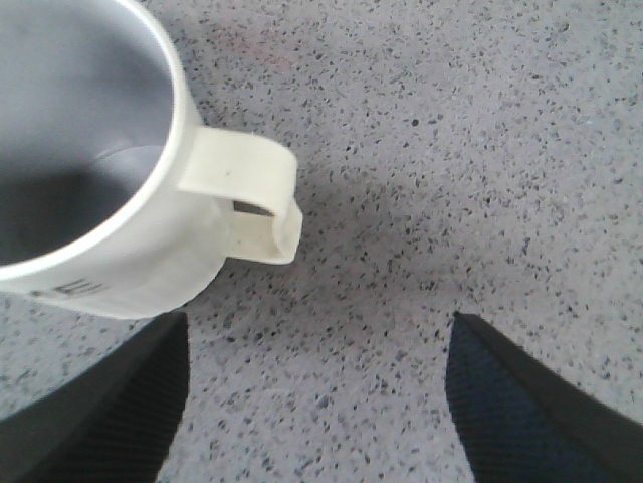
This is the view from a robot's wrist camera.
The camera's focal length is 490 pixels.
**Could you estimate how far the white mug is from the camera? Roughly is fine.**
Around 208 millimeters

